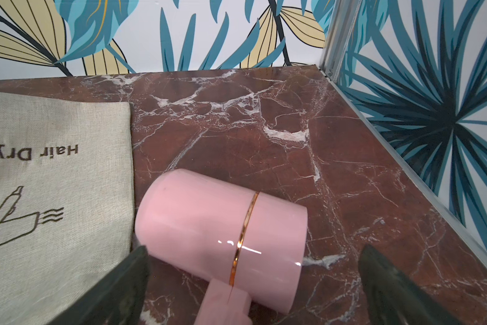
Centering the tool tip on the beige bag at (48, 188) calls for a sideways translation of 21.7 cm left.
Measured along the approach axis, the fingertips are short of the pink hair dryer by 3.1 cm.
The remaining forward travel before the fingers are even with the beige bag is 11.0 cm.
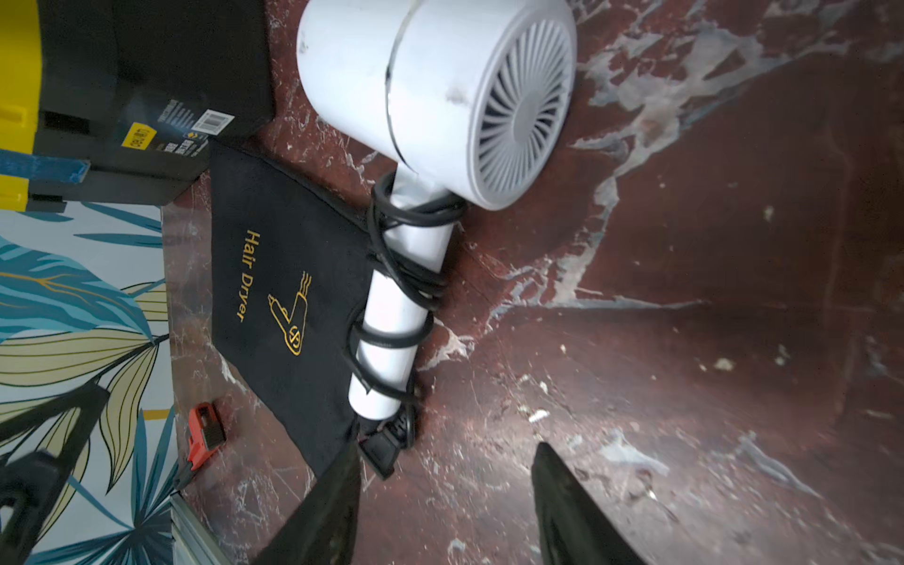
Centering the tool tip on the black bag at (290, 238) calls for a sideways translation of 13.4 cm left.
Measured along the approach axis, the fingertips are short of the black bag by 19.5 cm.
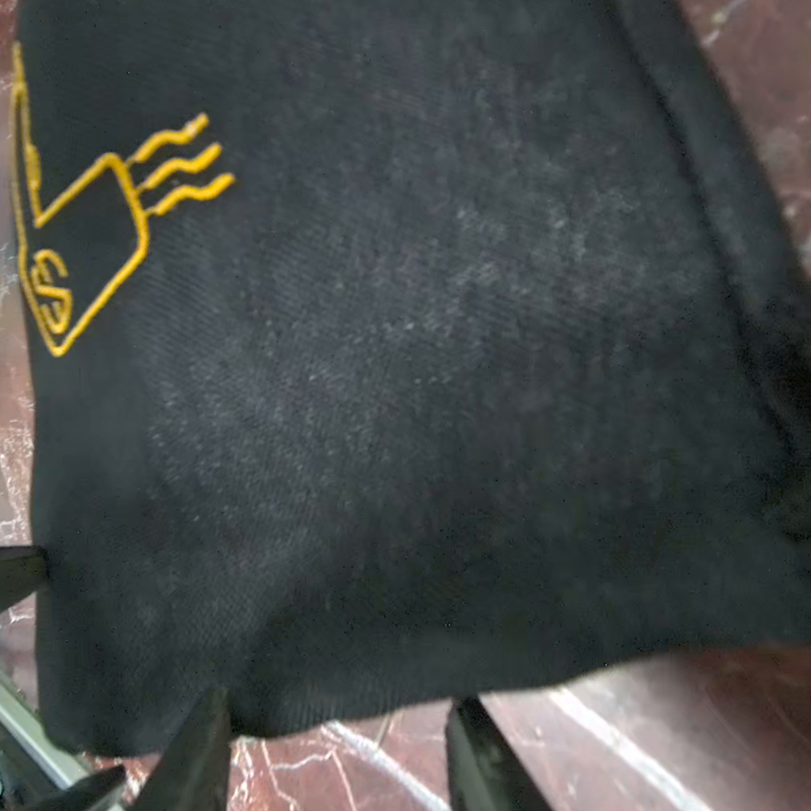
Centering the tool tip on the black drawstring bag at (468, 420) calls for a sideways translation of 2.1 cm right.
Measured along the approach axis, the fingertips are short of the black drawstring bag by 1.5 cm.
